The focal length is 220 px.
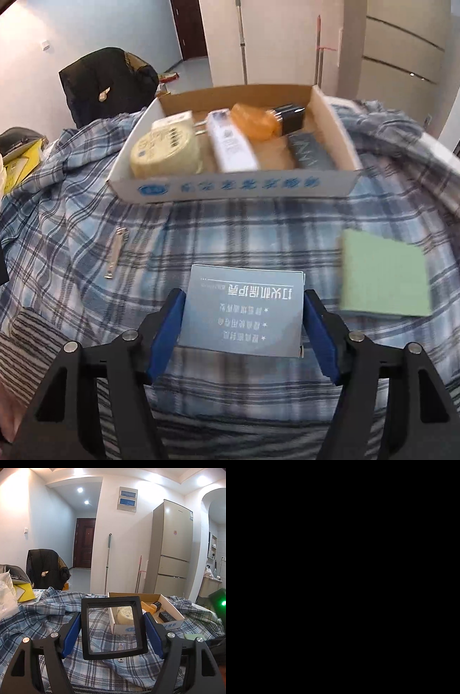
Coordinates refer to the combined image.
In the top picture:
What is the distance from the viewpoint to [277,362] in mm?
127

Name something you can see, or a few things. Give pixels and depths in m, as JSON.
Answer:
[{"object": "flat blue-grey card packet", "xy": [243, 313], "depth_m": 0.104}, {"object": "dark bar", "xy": [309, 155], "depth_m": 0.202}, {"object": "plaid cloth", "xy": [242, 233], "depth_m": 0.186}, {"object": "cardboard box", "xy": [234, 188], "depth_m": 0.190}, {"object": "nail clipper", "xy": [116, 253], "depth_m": 0.191}, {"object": "white tube", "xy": [230, 145], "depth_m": 0.224}]

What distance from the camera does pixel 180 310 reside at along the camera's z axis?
0.104 meters

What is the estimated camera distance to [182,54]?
3.104m

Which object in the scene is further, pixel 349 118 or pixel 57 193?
pixel 57 193

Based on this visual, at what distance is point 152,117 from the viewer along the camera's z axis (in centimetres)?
27.0

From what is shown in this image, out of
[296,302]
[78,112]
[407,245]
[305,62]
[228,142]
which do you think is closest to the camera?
[296,302]

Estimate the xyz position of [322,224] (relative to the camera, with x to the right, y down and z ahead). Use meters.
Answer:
(0.081, -0.005, 0.179)

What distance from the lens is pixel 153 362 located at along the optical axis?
0.216ft

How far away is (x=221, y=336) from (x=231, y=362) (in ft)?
0.160

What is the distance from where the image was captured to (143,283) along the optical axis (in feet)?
0.562

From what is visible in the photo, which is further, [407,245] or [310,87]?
[310,87]

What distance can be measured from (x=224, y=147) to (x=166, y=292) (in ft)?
0.513

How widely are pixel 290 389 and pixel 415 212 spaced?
0.213 m

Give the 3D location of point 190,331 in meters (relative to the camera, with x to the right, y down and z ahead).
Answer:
(-0.021, 0.052, 0.103)

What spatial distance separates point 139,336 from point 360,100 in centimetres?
45.9

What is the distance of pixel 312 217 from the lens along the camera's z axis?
0.604 feet

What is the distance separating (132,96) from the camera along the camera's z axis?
1.095 m
